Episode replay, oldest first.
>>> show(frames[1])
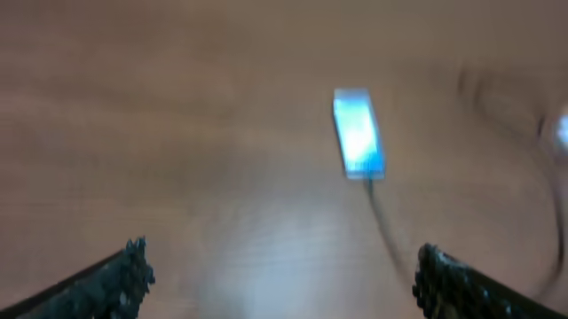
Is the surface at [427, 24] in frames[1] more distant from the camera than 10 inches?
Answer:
Yes
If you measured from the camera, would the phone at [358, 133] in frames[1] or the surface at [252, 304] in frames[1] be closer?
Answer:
surface at [252, 304] in frames[1]
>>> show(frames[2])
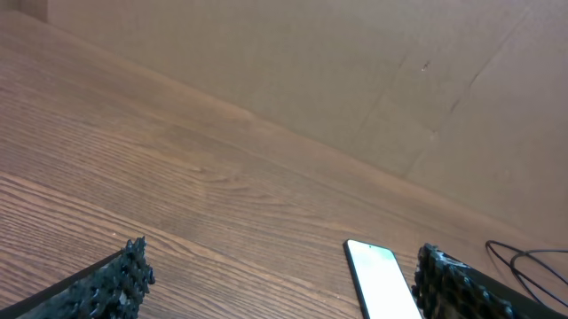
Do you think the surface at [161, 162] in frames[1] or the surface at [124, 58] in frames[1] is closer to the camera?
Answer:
surface at [161, 162] in frames[1]
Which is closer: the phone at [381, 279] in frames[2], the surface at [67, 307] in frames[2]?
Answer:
surface at [67, 307] in frames[2]
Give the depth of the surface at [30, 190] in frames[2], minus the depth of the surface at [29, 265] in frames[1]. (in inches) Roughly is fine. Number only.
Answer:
-4
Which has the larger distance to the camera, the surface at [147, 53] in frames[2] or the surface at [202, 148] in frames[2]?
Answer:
surface at [147, 53] in frames[2]
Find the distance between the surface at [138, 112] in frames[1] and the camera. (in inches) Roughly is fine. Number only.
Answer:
19
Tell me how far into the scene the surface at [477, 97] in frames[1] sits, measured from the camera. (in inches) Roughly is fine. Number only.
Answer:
24
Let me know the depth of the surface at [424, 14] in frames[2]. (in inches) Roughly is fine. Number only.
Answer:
21
